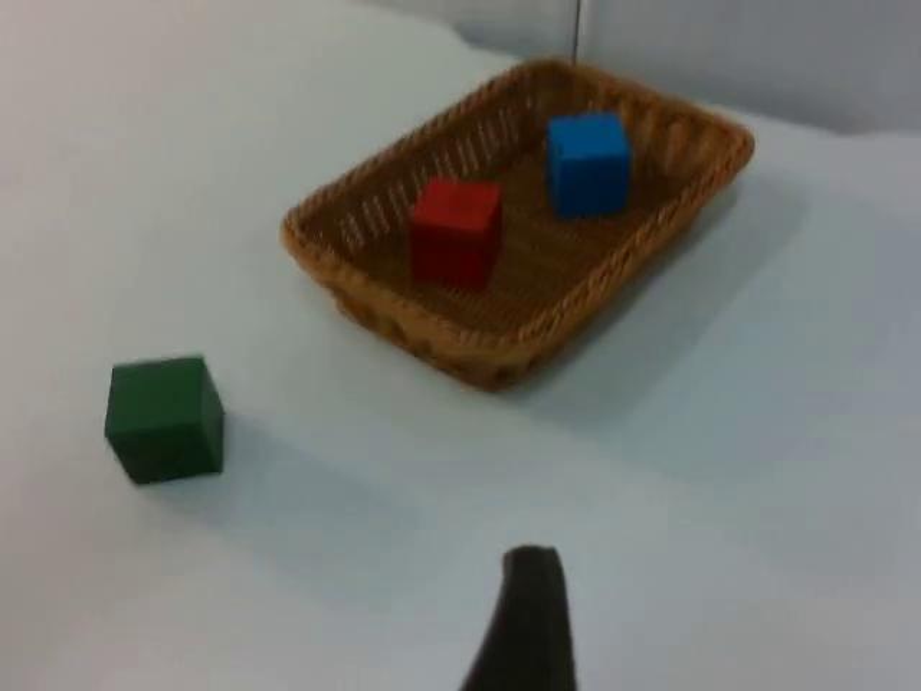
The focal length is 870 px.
**The green cube at x=166, y=418 — how wide is it in reality?
Options: 7 centimeters | 10 centimeters**
7 centimeters

**dist the basket at x=361, y=288 to the green cube at x=166, y=418?
Options: 6 centimeters | 4 centimeters | 13 centimeters | 9 centimeters**
13 centimeters

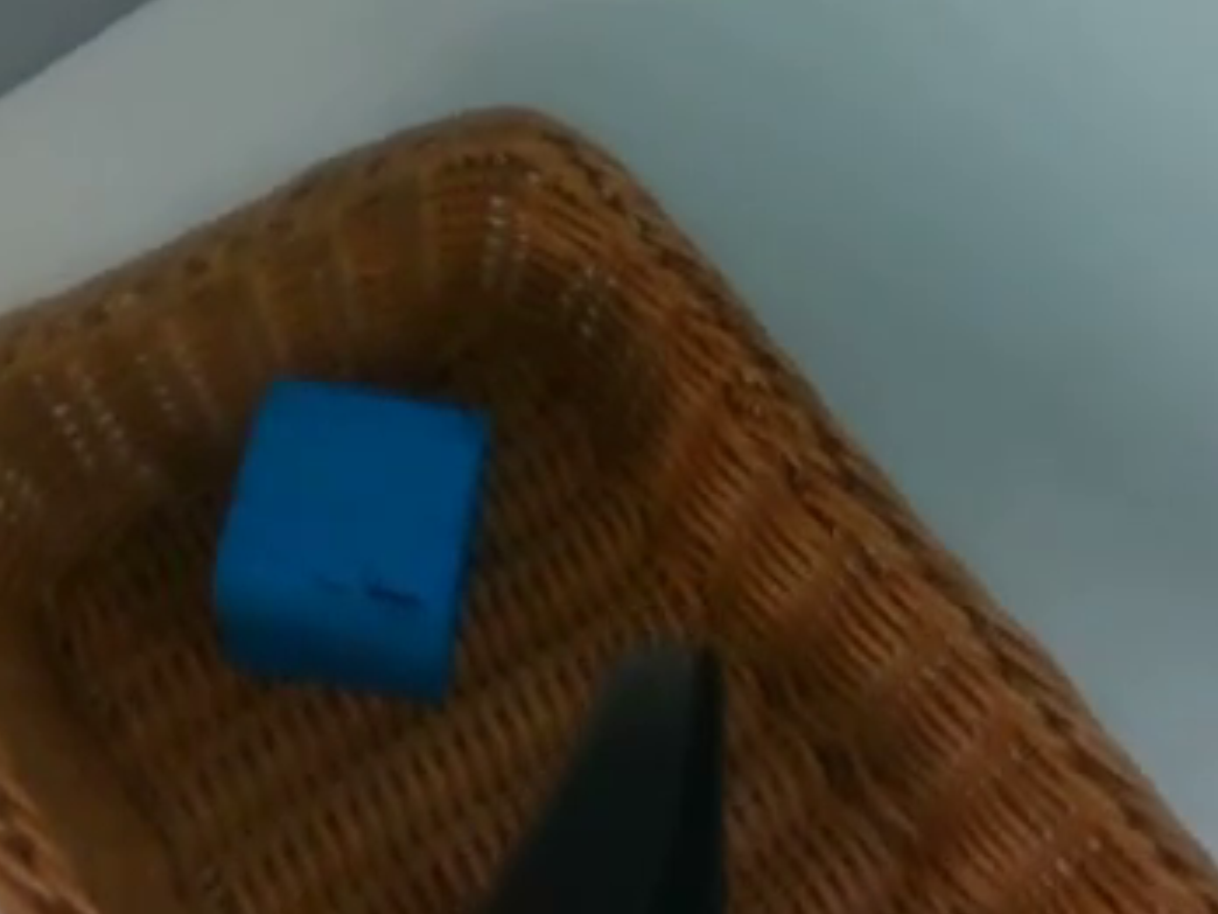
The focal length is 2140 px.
**The blue cube — how wide is it in reality?**
5 centimeters

